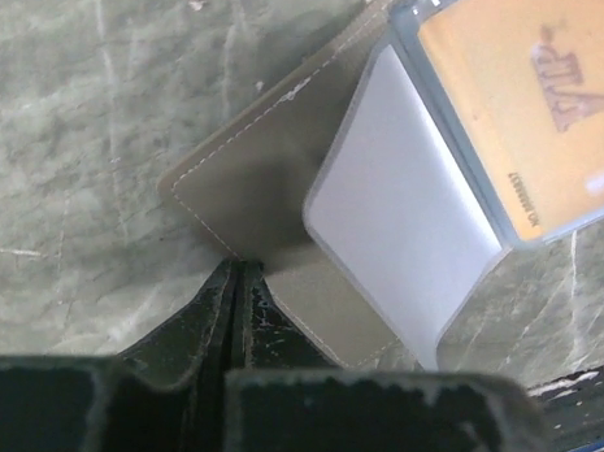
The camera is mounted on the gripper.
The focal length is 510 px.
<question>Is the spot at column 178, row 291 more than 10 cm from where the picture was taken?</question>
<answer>Yes.</answer>
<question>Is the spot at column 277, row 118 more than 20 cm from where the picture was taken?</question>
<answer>No.</answer>
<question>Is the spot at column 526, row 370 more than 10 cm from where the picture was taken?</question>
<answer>Yes.</answer>
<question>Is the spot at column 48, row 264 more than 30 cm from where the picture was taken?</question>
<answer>No.</answer>
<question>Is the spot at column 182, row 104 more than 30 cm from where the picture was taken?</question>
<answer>No.</answer>
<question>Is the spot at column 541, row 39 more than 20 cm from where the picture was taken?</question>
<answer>No.</answer>
